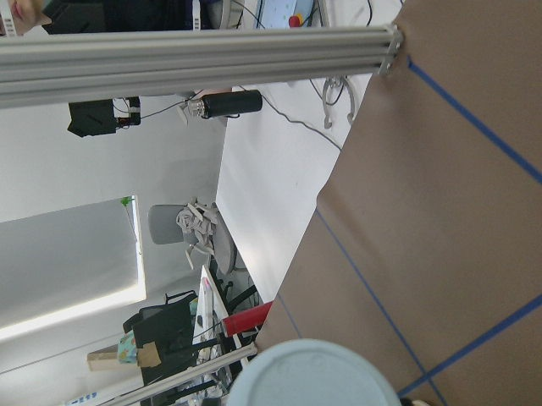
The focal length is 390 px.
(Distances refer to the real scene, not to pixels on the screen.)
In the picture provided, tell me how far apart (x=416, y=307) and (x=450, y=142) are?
276 millimetres

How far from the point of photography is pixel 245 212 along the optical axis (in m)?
1.456

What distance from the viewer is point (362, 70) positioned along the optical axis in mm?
576

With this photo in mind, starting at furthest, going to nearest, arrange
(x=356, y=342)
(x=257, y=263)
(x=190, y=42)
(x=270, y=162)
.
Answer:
(x=257, y=263)
(x=270, y=162)
(x=356, y=342)
(x=190, y=42)

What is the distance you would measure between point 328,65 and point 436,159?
0.674 ft

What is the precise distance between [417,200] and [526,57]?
23.9 cm

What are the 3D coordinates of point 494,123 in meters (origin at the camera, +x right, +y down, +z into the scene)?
(0.274, -0.096, 0.481)

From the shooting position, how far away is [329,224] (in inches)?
32.39

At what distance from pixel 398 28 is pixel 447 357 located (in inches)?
19.95

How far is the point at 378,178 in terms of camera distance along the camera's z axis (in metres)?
0.672

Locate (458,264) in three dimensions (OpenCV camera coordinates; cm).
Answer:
(26.7, 9.0, 56.0)

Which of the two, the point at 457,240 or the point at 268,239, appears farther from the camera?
the point at 268,239

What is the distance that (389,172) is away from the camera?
64.6cm

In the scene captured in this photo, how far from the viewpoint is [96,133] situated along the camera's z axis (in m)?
1.199

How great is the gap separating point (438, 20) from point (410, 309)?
1.458ft

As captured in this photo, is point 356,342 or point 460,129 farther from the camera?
point 356,342

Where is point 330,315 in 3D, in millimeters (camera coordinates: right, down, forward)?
(130, 255, 871)

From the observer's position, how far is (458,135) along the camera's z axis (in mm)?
527

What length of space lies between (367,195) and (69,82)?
49.8 cm

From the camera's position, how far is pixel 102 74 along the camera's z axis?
0.416m

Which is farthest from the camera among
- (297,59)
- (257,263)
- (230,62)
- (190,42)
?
(257,263)

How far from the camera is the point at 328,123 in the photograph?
0.930m

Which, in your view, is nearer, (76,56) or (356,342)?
(76,56)
